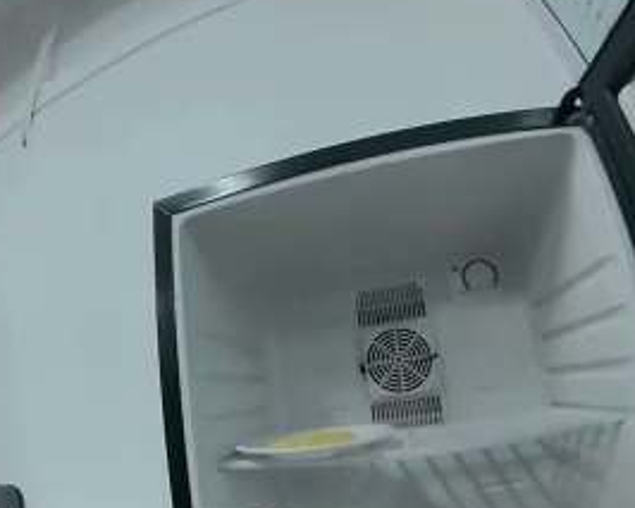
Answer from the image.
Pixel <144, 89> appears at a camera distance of 0.977 m.
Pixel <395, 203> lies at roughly 0.357 m from the camera.
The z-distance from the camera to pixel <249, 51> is 0.909 m.
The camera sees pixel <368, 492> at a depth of 0.394 m.
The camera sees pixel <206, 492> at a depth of 0.250 m.
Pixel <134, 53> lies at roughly 1.067 m from the camera.
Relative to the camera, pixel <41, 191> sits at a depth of 0.967 m.
